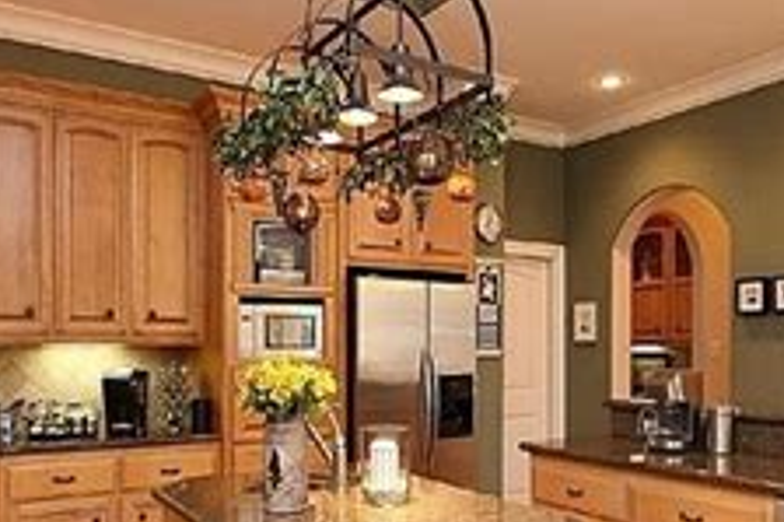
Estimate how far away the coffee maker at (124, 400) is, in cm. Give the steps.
Edges: (124, 372), (124, 439)
Real size: about 33.0 cm
Apparent size = 439 - 372 = 67 px
Focal length: about 810 px
Distance from the camera = focal length * real size / apparent size = 810 * 33.0 / 67 = 399.0 cm
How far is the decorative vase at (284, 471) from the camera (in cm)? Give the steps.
Edges: (286, 419), (286, 514)
Real size: about 23.9 cm
Apparent size = 514 - 419 = 95 px
Distance from the camera = focal length * real size / apparent size = 810 * 23.9 / 95 = 203.8 cm
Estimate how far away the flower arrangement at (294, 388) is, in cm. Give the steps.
Edges: (237, 390), (339, 385)
Real size: about 25.4 cm
Apparent size = sqrt((339 - 237)^2 + (390 - 385)^2) = 102 px
Distance from the camera = focal length * real size / apparent size = 810 * 25.4 / 102 = 201.7 cm
